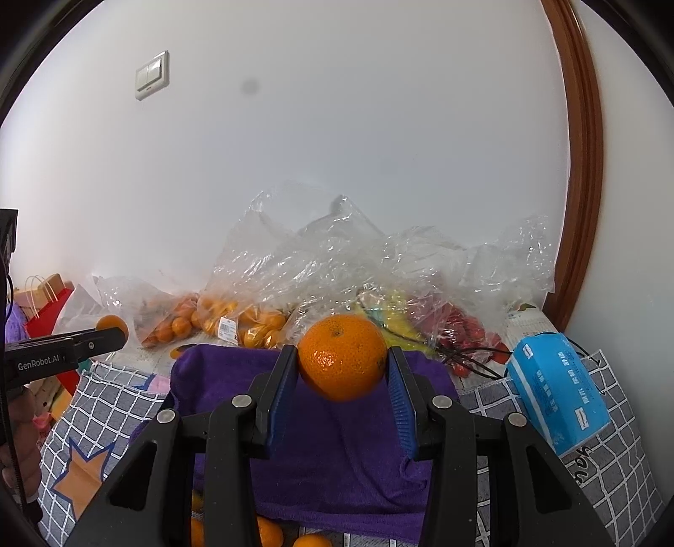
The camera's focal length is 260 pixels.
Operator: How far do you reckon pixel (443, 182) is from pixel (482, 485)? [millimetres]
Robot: 411 millimeters.
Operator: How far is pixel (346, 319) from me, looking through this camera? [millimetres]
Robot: 119 millimeters.
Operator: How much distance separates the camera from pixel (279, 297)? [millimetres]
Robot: 399 millimeters.
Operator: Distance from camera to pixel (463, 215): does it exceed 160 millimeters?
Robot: Yes.
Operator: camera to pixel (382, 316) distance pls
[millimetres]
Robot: 350 millimeters.
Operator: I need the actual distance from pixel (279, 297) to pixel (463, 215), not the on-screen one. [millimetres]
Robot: 328 millimeters.
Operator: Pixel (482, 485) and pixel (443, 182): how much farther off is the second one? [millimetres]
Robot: 188 millimeters.
